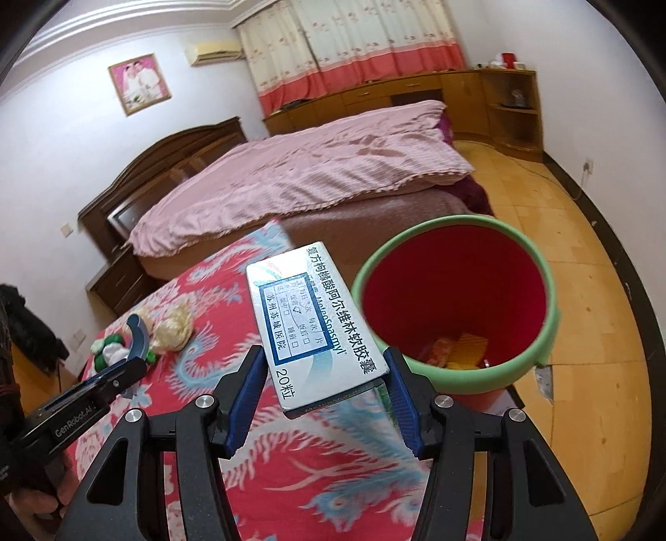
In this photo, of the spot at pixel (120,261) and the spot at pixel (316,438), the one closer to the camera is the spot at pixel (316,438).
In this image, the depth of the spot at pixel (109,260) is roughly 1.4 m.
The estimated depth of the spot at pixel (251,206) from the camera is 0.9 m.
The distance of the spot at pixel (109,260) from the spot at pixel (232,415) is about 2.1 m.
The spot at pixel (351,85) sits 2.4 m from the camera.
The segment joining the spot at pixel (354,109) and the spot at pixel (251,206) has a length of 2.4 m.
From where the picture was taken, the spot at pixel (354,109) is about 2.4 m away.
